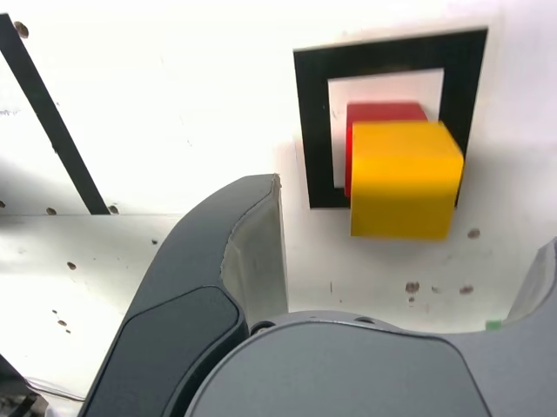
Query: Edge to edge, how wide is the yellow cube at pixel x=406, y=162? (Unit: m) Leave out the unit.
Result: 0.042
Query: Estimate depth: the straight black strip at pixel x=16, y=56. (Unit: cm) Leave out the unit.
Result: 22.0
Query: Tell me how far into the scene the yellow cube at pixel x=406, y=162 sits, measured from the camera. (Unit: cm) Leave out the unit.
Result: 13.5
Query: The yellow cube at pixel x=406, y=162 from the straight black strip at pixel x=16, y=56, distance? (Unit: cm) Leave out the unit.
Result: 25.1
